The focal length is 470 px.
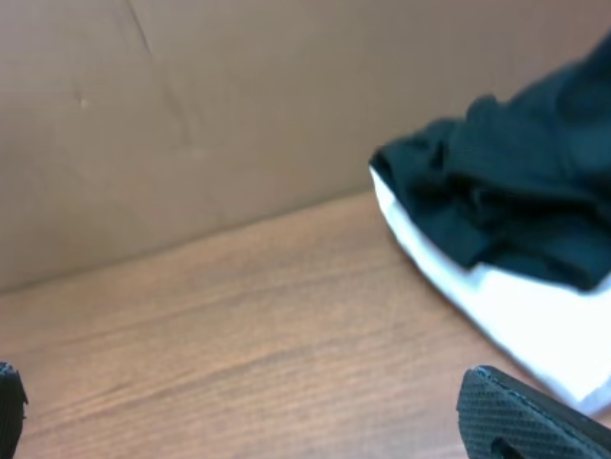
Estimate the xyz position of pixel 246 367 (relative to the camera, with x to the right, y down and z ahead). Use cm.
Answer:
(-5.4, 12.3, 41.7)

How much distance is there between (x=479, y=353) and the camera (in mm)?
372

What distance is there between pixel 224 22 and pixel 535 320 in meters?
0.412

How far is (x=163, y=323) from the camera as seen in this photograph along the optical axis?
50.6cm

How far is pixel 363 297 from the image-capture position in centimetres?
45.9

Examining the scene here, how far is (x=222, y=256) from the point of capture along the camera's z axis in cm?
59.3

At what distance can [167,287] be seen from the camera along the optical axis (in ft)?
1.857

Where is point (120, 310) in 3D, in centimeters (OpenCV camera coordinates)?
(-22.8, 9.9, 54.9)

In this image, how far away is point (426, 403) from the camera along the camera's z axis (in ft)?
1.133

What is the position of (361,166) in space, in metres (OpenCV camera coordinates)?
(0.070, -0.083, 0.624)

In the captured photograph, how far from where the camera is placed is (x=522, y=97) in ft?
1.347

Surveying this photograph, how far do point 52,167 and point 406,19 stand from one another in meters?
0.468

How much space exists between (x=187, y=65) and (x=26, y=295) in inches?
16.70

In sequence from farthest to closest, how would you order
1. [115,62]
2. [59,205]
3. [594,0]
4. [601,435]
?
[59,205] → [594,0] → [115,62] → [601,435]

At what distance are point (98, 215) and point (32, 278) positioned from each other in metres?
0.170

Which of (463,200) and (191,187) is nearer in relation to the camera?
(463,200)

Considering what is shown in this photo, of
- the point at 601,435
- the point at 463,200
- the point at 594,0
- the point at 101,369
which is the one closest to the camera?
the point at 601,435

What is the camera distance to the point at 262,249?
58.4 cm

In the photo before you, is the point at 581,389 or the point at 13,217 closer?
the point at 581,389

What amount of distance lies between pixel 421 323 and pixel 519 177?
14.8 centimetres

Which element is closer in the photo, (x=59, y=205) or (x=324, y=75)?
(x=324, y=75)

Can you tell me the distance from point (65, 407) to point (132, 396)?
75mm

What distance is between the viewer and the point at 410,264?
1.587 feet
